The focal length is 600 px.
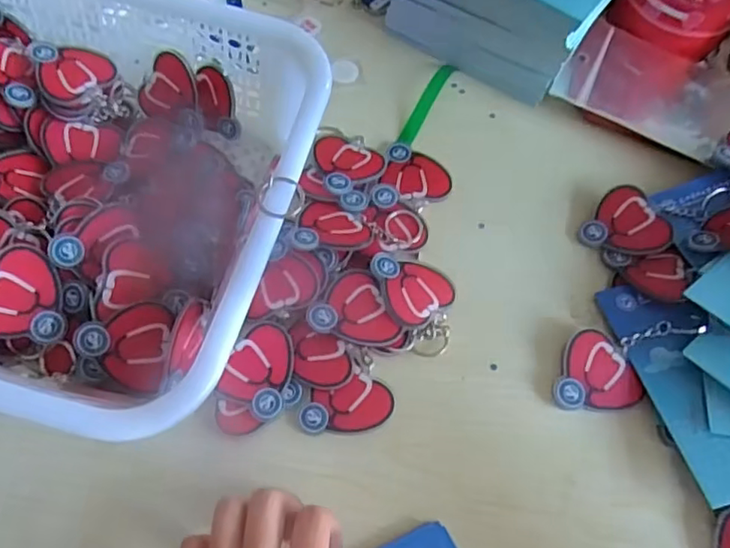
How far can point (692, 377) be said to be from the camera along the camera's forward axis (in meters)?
0.362

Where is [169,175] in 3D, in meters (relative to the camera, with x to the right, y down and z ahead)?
(-0.124, -0.063, 0.377)

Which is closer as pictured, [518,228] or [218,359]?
[218,359]

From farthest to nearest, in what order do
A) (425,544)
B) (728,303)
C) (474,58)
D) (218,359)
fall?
(474,58) > (728,303) > (425,544) > (218,359)

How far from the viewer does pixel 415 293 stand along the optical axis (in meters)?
0.374

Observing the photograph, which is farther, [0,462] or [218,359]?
[0,462]

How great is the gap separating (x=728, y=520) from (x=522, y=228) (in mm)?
204

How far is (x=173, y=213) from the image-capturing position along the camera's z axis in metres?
0.359

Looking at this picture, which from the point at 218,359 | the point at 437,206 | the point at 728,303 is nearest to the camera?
the point at 218,359

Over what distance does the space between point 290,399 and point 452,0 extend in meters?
0.303

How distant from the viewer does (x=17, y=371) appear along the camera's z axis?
32.7cm

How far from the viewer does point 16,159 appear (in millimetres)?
386

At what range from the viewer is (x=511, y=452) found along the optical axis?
34.8 centimetres

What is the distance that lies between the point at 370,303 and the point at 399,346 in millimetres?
32

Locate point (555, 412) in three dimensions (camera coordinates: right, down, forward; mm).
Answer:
(112, 81, 360)

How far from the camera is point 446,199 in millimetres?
419

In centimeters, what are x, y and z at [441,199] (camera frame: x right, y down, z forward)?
(5.3, -5.2, 41.9)

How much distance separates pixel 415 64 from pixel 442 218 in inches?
5.55

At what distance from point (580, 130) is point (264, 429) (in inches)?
12.39

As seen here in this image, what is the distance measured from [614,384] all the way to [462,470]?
0.351 ft

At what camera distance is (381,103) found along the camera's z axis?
18.03 inches

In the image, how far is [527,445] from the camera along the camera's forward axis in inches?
13.80

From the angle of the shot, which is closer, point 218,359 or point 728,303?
point 218,359
